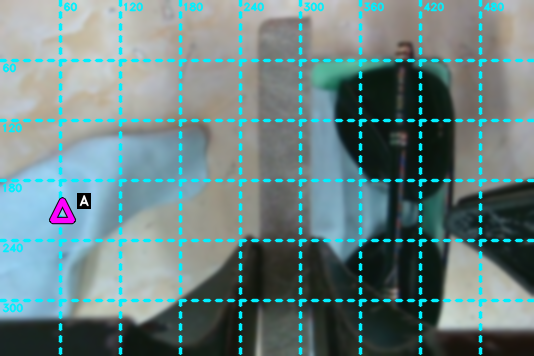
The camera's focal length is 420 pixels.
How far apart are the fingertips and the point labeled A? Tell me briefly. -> Looks like 0.102m.
